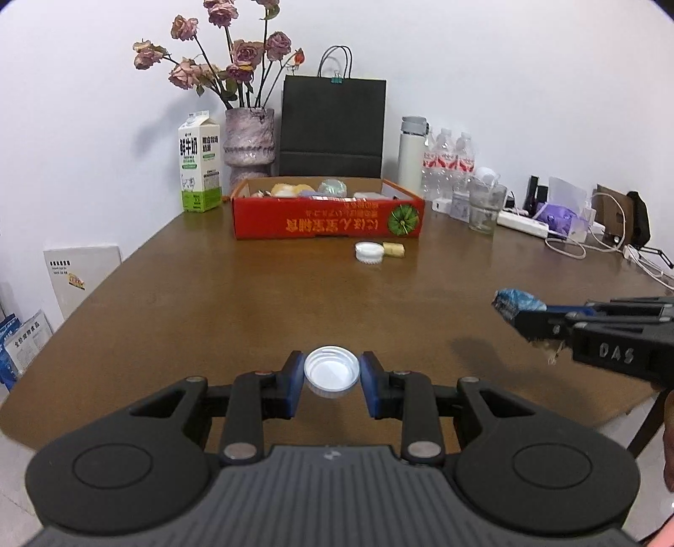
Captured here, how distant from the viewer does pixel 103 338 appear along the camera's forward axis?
24.9cm

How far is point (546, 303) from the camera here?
356 mm

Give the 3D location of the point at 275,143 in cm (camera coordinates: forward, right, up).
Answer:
(74.5, -14.9, 35.3)

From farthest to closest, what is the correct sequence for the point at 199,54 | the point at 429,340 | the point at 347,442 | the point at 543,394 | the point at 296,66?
the point at 199,54 > the point at 296,66 > the point at 429,340 > the point at 543,394 > the point at 347,442

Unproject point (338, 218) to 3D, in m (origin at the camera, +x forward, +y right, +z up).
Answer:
(0.503, 0.007, 0.102)

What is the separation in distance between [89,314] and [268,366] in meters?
0.233

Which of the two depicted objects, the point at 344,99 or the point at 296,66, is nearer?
the point at 296,66

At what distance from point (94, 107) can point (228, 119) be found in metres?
0.523

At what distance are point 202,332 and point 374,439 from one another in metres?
0.184

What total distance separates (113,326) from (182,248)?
0.216m

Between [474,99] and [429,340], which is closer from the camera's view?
[429,340]

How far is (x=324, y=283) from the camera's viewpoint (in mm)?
373

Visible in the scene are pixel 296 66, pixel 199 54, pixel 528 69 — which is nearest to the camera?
pixel 296 66

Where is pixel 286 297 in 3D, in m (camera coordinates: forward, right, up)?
(0.341, -0.052, -0.018)

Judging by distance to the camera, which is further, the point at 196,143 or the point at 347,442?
the point at 196,143

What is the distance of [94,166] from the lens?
2.445 ft

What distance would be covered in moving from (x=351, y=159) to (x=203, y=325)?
22.76 inches

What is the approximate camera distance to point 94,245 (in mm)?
863

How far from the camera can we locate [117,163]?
0.757m

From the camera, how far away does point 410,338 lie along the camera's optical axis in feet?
0.940

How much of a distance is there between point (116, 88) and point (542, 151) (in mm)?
1388

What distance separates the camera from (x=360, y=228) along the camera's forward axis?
1.702 feet

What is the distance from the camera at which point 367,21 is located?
0.641 meters
